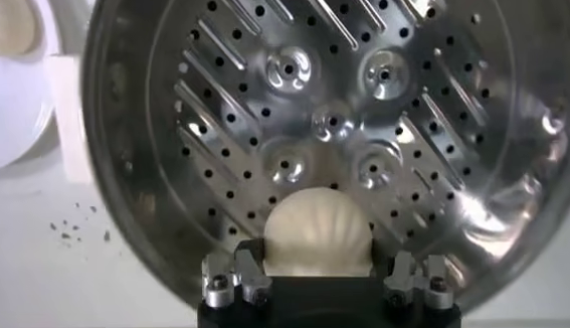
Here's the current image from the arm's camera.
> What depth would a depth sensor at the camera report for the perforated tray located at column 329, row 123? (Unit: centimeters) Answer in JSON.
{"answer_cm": 26.6}
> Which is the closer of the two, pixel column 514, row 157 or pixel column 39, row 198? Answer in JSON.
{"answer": "pixel column 514, row 157"}
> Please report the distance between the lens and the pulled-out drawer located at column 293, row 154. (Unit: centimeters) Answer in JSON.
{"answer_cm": null}
